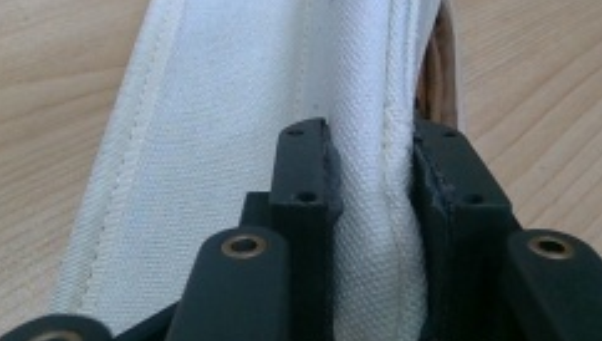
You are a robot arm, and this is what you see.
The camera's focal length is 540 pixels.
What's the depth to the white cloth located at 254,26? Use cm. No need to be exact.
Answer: About 21 cm.
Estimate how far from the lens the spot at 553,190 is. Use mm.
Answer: About 202 mm.
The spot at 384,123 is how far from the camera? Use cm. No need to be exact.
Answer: About 10 cm.
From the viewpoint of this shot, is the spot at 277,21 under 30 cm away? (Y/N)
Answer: Y.
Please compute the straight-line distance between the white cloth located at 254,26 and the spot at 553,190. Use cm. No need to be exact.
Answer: About 13 cm.
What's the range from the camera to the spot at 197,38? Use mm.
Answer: About 201 mm.
